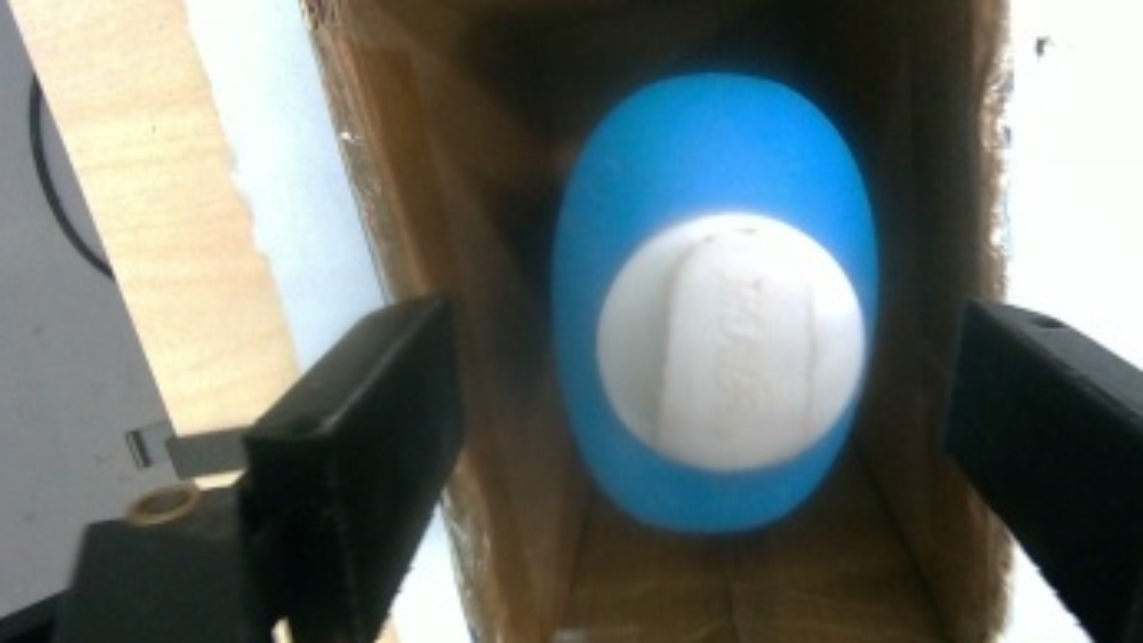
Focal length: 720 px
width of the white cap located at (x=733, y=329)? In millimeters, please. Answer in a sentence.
The estimated width of the white cap located at (x=733, y=329) is 32 mm.
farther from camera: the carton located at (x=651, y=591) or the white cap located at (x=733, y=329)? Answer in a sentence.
Between the carton located at (x=651, y=591) and the white cap located at (x=733, y=329), the object deeper in the scene is the carton.
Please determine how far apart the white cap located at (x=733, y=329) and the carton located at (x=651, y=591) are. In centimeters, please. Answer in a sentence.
The white cap located at (x=733, y=329) and the carton located at (x=651, y=591) are 11.6 cm apart.
